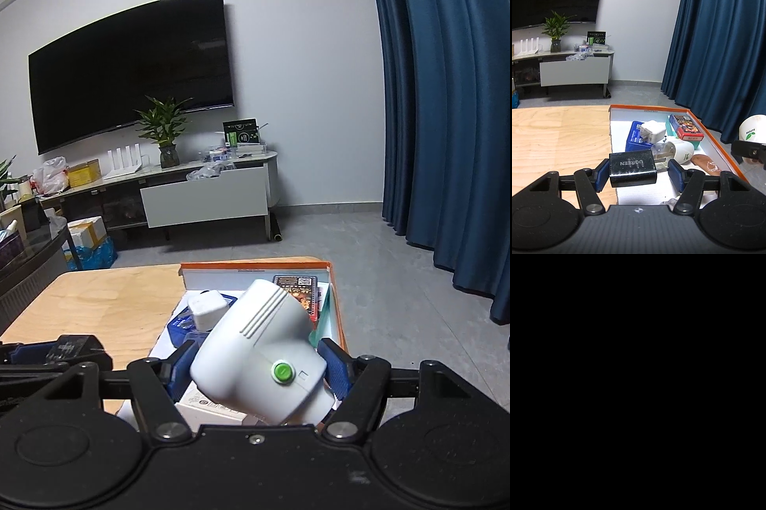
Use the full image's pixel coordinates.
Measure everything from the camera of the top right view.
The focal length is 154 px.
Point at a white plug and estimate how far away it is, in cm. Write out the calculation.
Position in the image: (652, 131)
Edge pixels: (640, 127), (664, 136)
Size in pixels = sqrt((664 - 640)^2 + (136 - 127)^2) = 26 px
True size: about 5.3 cm
Distance from the camera = focal length * true size / size in pixels = 154 * 5.3 / 26 = 31.4 cm
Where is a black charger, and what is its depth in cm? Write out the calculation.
Position in the image: (632, 168)
Edge pixels: (609, 171), (655, 166)
Size in pixels = sqrt((655 - 609)^2 + (171 - 166)^2) = 46 px
True size: about 4.3 cm
Distance from the camera = focal length * true size / size in pixels = 154 * 4.3 / 46 = 14.4 cm
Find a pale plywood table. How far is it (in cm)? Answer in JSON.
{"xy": [538, 135], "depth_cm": 31.5}
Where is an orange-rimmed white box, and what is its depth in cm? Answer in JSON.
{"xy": [706, 143], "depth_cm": 35.3}
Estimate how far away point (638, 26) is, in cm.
146.3
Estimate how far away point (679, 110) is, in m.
0.44
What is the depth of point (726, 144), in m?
1.13
